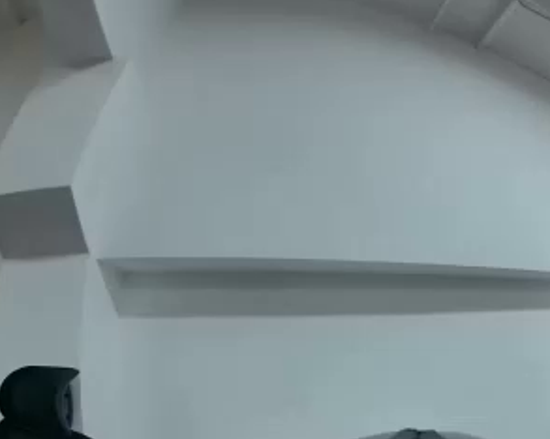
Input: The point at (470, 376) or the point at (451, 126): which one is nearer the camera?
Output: The point at (470, 376).
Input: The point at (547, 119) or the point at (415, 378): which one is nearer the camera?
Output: The point at (415, 378).
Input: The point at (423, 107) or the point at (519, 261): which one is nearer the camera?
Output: The point at (519, 261).
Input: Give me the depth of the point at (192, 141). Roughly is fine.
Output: Approx. 1047 mm.
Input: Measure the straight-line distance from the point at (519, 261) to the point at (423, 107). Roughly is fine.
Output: Approx. 786 mm.
